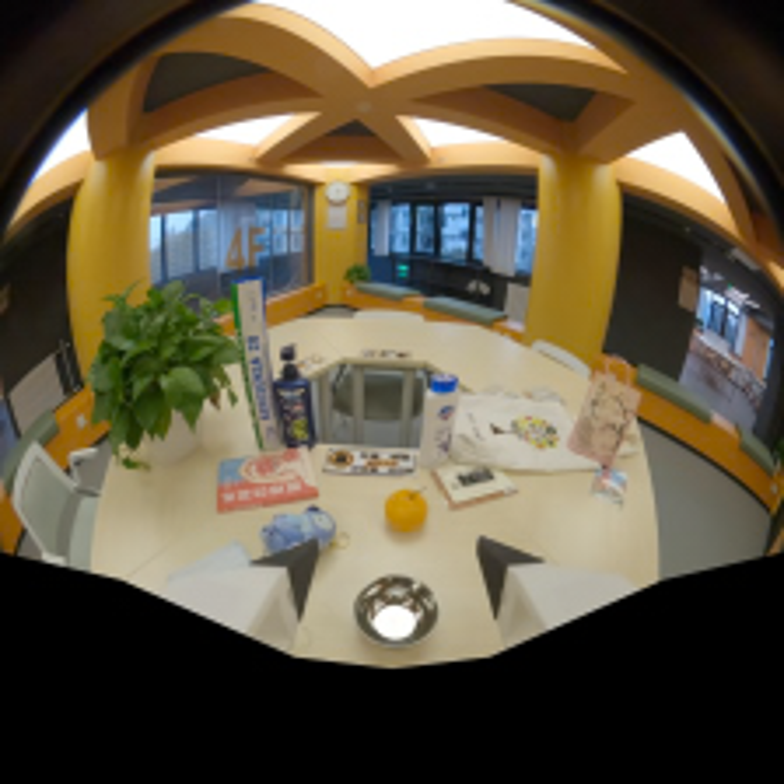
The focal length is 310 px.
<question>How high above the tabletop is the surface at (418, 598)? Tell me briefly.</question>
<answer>Measured up from the tabletop, the surface at (418, 598) is at 53 millimeters.</answer>
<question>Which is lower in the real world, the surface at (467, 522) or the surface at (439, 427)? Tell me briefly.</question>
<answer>Of the surface at (467, 522) and the surface at (439, 427), the surface at (467, 522) is lower.</answer>
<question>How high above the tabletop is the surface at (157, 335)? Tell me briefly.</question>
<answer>The surface at (157, 335) is 321 millimeters above the tabletop.</answer>
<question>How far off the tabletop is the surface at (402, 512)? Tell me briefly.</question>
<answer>Relative to the tabletop, the height of the surface at (402, 512) is 51 millimeters.</answer>
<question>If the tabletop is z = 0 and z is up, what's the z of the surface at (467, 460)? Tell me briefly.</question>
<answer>Measured up from the tabletop, the surface at (467, 460) is at 15 millimeters.</answer>
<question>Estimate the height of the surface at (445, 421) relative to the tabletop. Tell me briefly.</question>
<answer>Measured up from the tabletop, the surface at (445, 421) is at 118 millimeters.</answer>
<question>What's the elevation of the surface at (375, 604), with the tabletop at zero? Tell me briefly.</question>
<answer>The surface at (375, 604) is 25 millimeters above the tabletop.</answer>
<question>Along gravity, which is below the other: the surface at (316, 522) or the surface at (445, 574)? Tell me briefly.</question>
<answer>The one that's lower is the surface at (445, 574).</answer>
